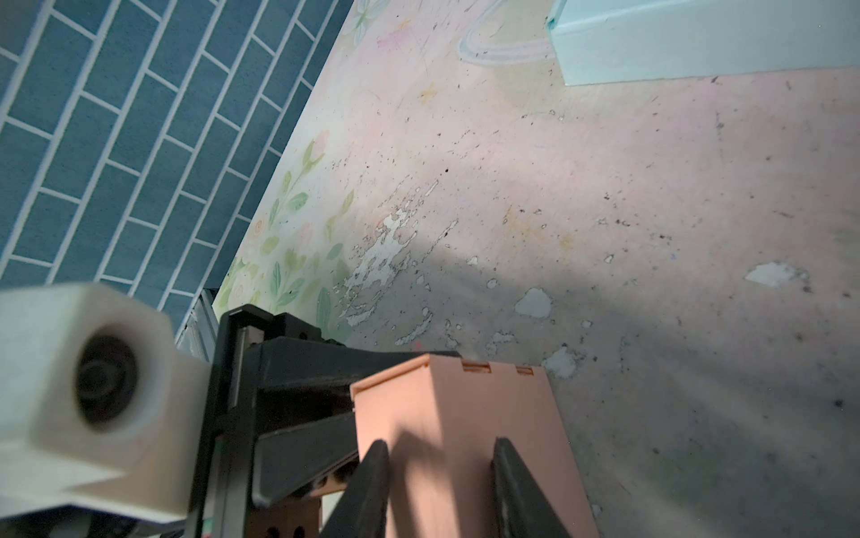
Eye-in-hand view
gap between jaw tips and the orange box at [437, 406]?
0.016 meters
